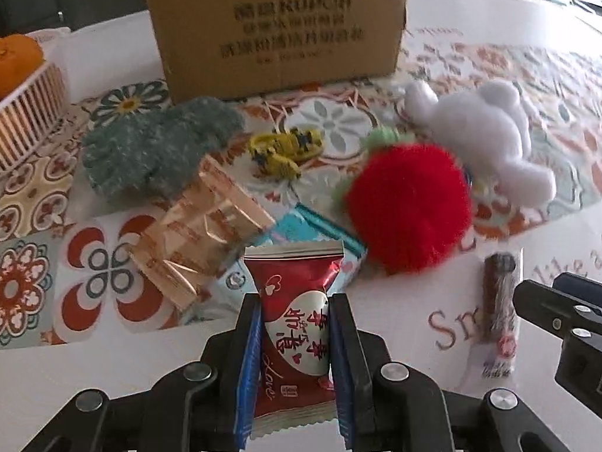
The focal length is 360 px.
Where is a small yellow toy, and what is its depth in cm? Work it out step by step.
Pixel: (287, 152)
Edge pixels: (282, 131), (290, 180)
Size in pixels = sqrt((290 - 282)**2 + (180 - 131)**2) = 50 px
Real size ~ 3.7 cm
Depth = focal length * real size / size in pixels = 360 * 3.7 / 50 = 26.6 cm
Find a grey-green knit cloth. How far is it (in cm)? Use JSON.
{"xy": [158, 149], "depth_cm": 25.1}
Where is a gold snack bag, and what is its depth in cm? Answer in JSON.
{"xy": [199, 237], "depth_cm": 20.1}
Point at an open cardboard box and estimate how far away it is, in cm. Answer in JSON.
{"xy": [278, 8], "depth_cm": 26.6}
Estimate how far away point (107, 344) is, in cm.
18.8
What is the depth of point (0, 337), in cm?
18.3
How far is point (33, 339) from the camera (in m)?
0.185
